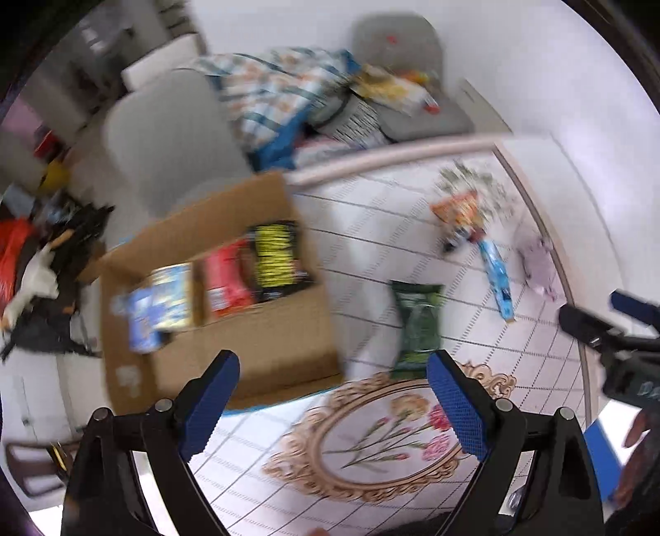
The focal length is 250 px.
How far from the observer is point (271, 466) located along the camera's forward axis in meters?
0.290

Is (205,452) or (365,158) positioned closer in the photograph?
(205,452)

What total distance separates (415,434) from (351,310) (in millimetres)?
201

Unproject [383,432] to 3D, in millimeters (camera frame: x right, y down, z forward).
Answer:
(70, 207, 296)

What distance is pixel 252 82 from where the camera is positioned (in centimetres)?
65.8

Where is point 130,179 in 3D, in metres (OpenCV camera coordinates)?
(-0.635, -0.320, 0.563)

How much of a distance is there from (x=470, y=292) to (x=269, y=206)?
0.315 meters

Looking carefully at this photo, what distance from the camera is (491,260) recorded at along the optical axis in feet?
1.067

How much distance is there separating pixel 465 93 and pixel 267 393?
3.961 feet

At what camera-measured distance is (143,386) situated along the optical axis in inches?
11.62

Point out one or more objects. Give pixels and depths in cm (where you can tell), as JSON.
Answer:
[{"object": "red packet", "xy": [227, 278], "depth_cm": 32.0}, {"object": "worktop", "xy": [549, 371]}, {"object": "blue packet", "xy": [497, 280], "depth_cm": 31.8}, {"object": "cardboard box", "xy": [256, 342], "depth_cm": 32.8}, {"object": "green packet", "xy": [417, 328], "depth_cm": 29.1}]

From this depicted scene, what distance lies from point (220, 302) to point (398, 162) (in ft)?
1.196

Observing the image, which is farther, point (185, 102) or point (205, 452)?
point (185, 102)

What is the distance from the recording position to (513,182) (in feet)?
1.244

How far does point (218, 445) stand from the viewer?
11.78 inches

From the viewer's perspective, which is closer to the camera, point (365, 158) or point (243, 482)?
point (243, 482)

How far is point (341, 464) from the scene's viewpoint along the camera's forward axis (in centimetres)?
28.7

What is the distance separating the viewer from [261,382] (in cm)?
31.2
